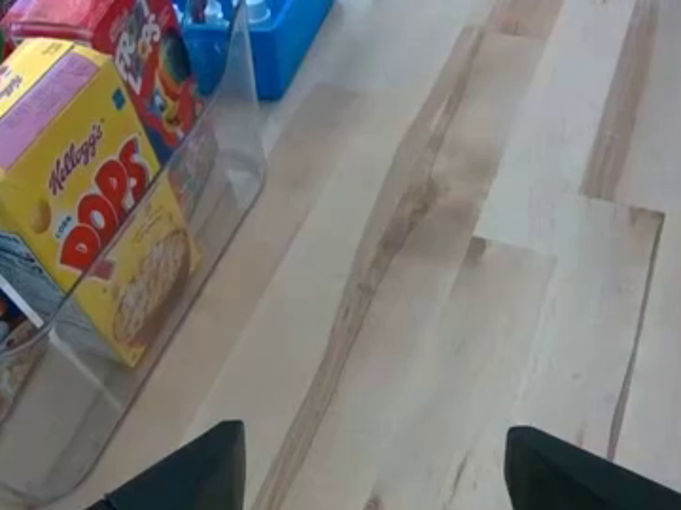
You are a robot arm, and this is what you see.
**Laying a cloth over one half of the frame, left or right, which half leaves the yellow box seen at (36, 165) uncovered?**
right

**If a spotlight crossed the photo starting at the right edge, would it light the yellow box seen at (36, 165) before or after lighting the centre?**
after

